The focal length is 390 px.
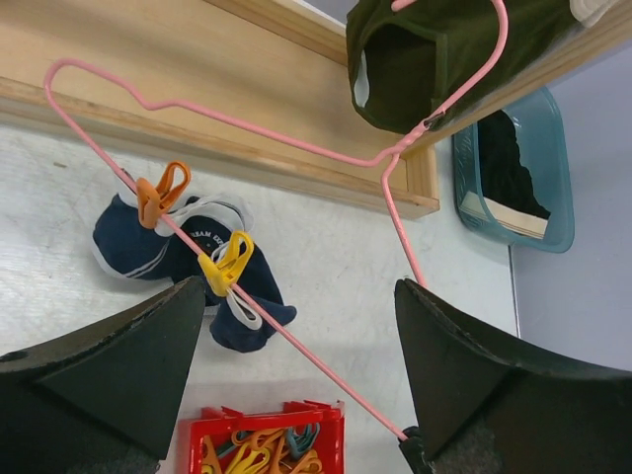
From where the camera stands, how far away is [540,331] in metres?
0.714

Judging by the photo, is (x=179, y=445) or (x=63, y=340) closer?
(x=63, y=340)

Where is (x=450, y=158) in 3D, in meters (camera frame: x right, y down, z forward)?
(0.242, -0.147, 0.686)

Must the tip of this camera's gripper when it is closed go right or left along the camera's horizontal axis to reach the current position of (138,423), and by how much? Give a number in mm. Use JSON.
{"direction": "left", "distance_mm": 38}

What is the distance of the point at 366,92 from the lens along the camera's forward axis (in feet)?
1.291

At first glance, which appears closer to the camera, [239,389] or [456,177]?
[239,389]

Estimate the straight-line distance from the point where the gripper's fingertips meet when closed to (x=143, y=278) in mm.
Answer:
222

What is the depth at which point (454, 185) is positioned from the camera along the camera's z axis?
676mm

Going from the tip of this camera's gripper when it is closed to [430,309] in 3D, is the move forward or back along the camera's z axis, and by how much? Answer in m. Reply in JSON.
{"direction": "back", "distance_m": 0.041}

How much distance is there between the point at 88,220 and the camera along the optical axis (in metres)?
0.356

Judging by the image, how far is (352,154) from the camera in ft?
1.811

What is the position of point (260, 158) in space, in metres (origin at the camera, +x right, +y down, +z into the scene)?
(-0.057, -0.088, 0.411)

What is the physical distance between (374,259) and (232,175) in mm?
224

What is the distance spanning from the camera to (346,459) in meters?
0.445

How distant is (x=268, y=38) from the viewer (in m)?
0.516

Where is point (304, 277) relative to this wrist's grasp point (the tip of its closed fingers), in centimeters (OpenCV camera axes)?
(-0.6, 2.7, 31.9)

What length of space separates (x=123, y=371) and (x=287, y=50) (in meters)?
0.531

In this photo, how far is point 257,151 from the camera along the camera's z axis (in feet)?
1.350

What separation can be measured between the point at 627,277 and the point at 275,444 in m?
0.611

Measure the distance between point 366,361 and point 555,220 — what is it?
459 mm

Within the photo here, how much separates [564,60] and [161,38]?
436 mm

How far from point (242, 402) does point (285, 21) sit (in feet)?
1.537

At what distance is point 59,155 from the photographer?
355mm

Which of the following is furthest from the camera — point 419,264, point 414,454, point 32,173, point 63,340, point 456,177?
point 456,177

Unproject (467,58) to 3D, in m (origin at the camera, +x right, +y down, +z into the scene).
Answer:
(0.113, -0.135, 0.283)

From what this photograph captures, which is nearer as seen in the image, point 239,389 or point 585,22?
point 585,22

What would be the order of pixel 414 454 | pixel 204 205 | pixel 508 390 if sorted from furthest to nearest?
pixel 204 205 → pixel 414 454 → pixel 508 390
